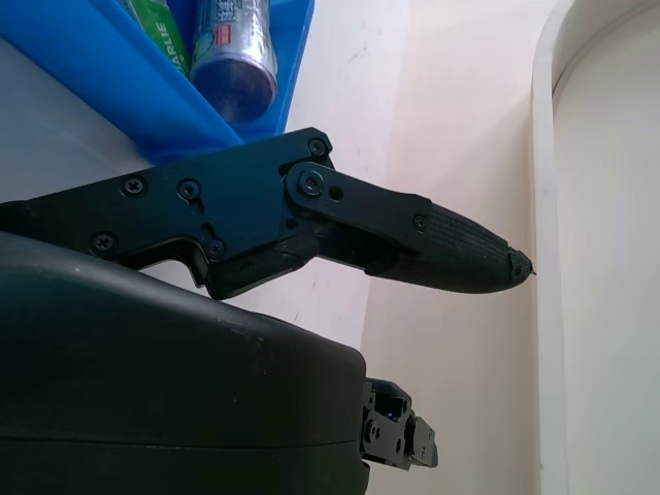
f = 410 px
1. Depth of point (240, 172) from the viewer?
about 81 millimetres
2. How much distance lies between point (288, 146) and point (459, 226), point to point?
about 43 millimetres
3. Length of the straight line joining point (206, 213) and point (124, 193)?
about 15 millimetres
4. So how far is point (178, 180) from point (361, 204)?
about 36 millimetres
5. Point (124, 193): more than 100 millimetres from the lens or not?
no
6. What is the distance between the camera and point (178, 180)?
about 77 millimetres
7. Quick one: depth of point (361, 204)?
about 85 millimetres
